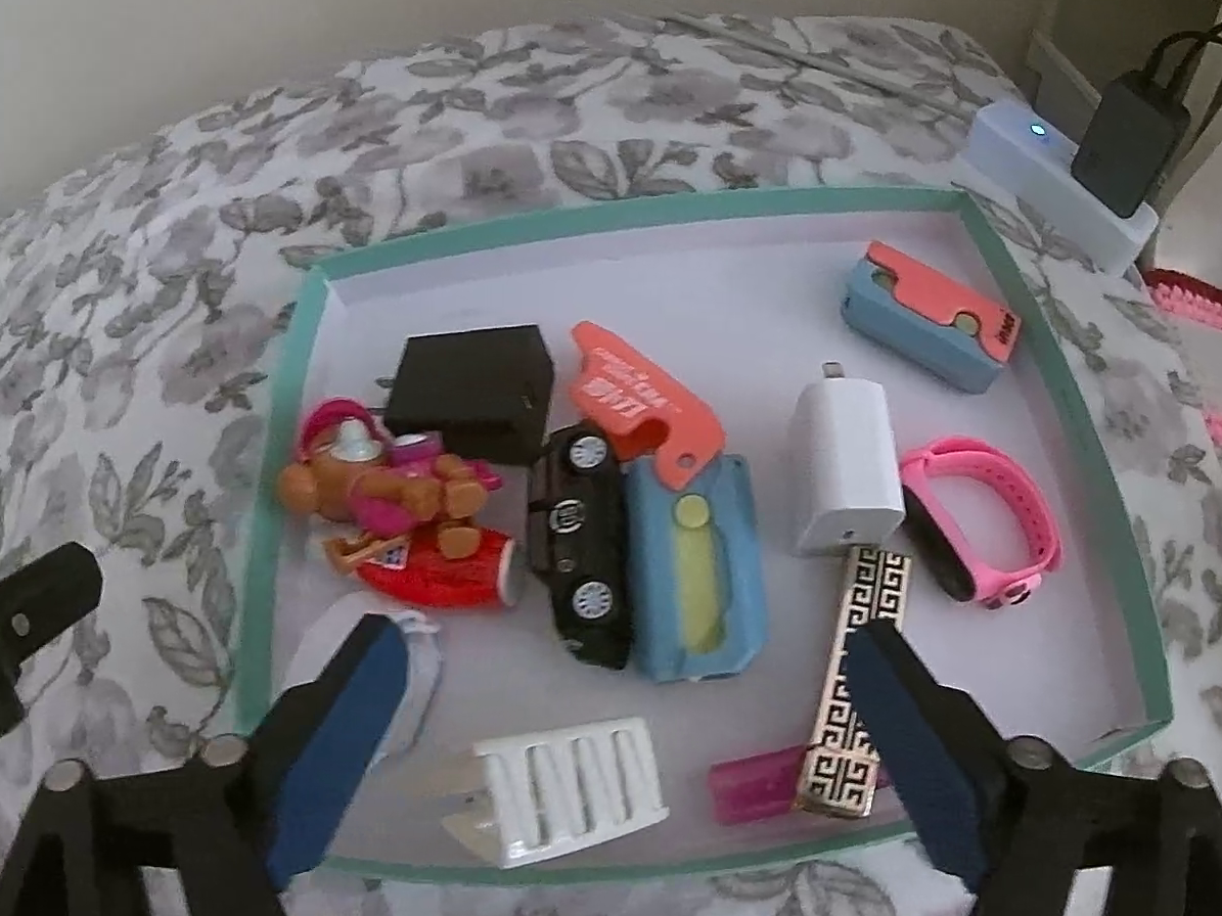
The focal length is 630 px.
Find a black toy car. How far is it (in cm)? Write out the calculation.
Location: (578, 546)
Edge pixels: (571, 424), (583, 663)
Size in the image = √((583 - 571)² + (663 - 424)²) = 239 px
Actual size ≈ 6.9 cm
Depth = focal length · actual size / size in the image = 630 · 6.9 / 239 = 18.2 cm
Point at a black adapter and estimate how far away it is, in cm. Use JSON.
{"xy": [470, 392], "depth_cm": 20.2}
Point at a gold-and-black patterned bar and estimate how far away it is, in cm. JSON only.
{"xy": [840, 760], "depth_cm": 14.3}
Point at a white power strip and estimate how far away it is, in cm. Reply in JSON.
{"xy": [1058, 177], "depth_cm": 24.4}
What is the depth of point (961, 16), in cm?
38.5
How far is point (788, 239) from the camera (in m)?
0.257
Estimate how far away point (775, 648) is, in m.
0.183
